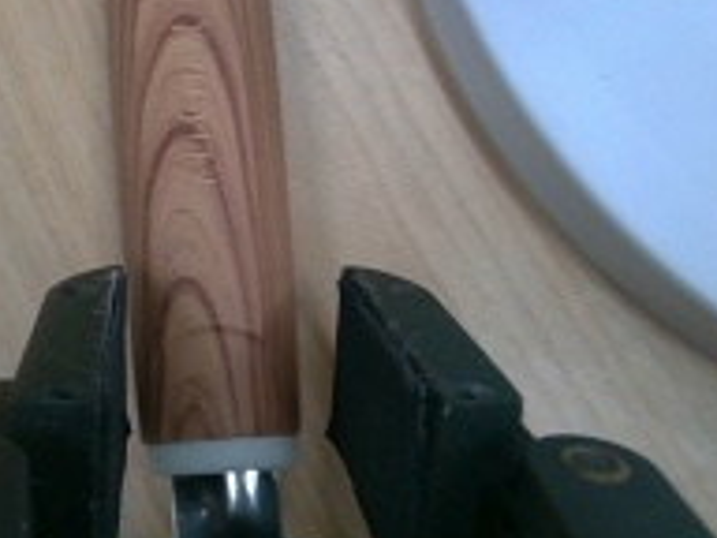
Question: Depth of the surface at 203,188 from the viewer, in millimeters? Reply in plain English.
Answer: The surface at 203,188 appears at a camera distance of 104 mm.

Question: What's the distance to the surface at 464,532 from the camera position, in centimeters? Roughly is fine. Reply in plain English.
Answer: The surface at 464,532 has a depth from the camera of 8 cm.

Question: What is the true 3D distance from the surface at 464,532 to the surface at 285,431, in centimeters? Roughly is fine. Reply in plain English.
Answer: Going straight from the surface at 464,532 to the surface at 285,431 covers 2 cm.

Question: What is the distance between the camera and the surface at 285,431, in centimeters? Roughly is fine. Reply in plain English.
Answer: Measured from the camera, the surface at 285,431 is 9 cm away.

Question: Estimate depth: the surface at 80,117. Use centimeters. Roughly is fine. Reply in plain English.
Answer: The distance between the lens and the surface at 80,117 is 12 cm.

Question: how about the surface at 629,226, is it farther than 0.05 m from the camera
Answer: yes

